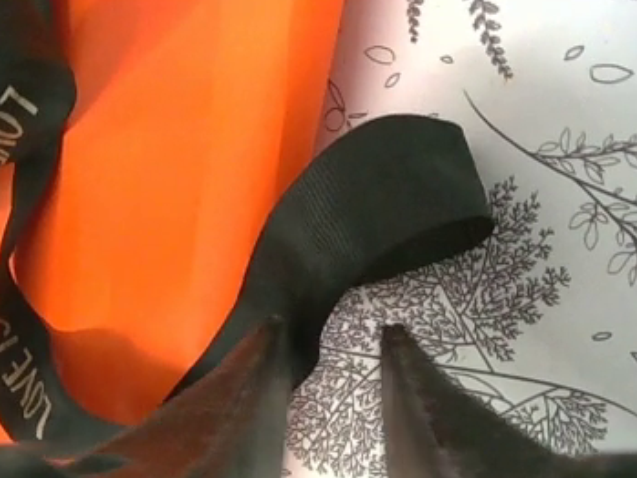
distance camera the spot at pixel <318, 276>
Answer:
Around 5.6 inches
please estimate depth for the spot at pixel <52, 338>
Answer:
Around 8.2 inches
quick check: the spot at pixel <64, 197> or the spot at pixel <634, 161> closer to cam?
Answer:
The spot at pixel <634, 161>
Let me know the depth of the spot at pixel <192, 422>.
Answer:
Around 3.6 inches
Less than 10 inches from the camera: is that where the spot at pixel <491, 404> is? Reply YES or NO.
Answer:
YES
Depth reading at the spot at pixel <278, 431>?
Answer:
Around 5.0 inches
